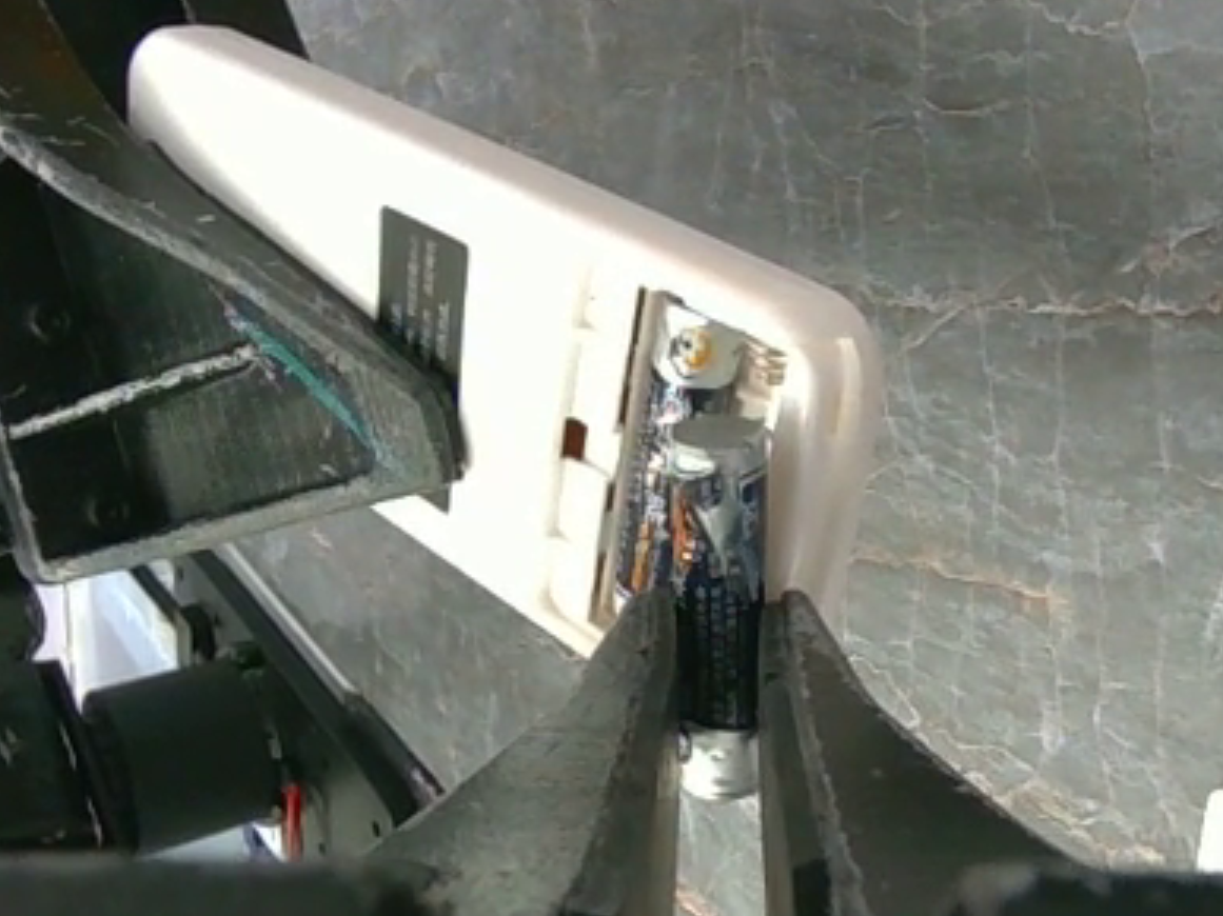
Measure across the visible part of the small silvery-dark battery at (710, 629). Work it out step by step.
True span ≈ 4.0 cm
Edges: (704, 797), (719, 418)
Span in the image = √((719 − 704)² + (797 − 418)²) = 379 px
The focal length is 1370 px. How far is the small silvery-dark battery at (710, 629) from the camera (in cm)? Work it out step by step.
Distance from the camera = focal length × true span ÷ span in the image = 1370 × 4.0 ÷ 379 = 14.5 cm
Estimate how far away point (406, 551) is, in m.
0.42
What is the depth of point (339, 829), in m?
0.47
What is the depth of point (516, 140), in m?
0.33
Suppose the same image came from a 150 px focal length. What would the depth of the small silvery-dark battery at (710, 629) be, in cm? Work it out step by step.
Distance from the camera = focal length × true span ÷ span in the image = 150 × 4.0 ÷ 379 = 1.6 cm
